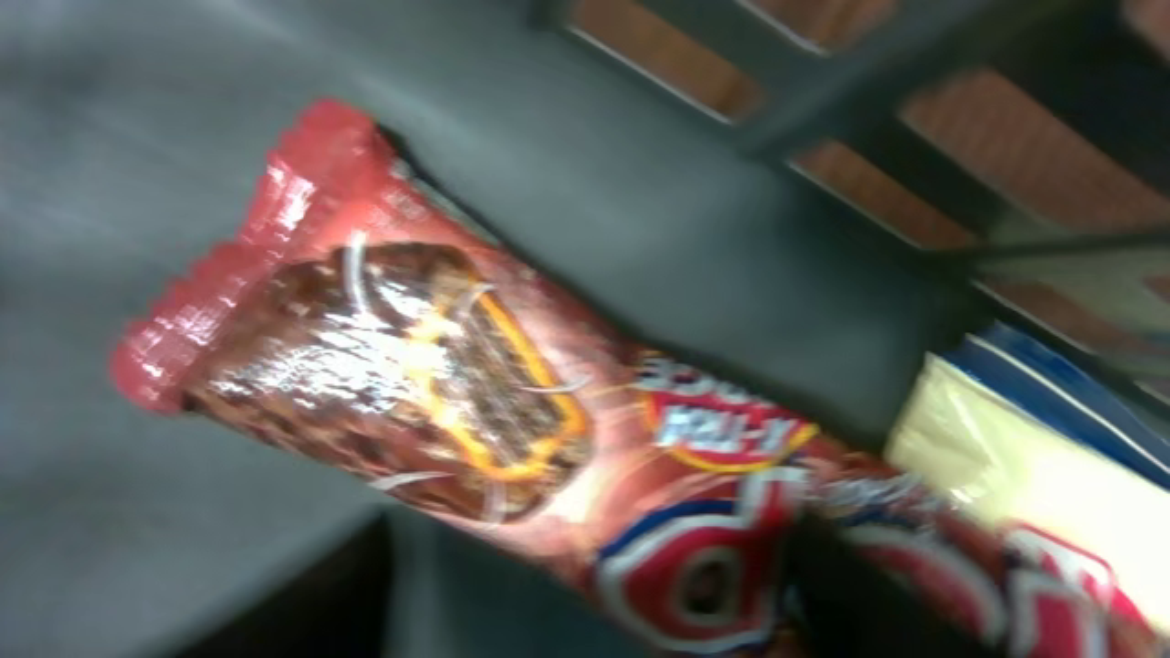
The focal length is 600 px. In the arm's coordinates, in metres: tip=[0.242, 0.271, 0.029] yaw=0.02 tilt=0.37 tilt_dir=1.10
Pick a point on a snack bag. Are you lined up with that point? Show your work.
Snack bag: at (359, 335)
Where the gripper would land: (583, 539)
Offset right in the image ≈ -0.031 m
Offset up in the image ≈ 0.035 m
Image right, in the arm's axes = (cos(yaw), sin(yaw)) = (cos(0.02), sin(0.02)) = (1.000, 0.020)
Image up, in the arm's axes = (-sin(yaw), cos(yaw)) = (-0.020, 1.000)
Move = offset right · image right + offset up · image up = -0.031 · (1.000, 0.020) + 0.035 · (-0.020, 1.000) = (-0.032, 0.034) m
New position = tip + move = (0.242, 0.271) + (-0.032, 0.034) = (0.210, 0.305) m
Distance to move = √((-0.032)² + 0.034²) = 0.047 m
Lined up (within 0.02 m)? 0.047 ≥ 0.02, so no
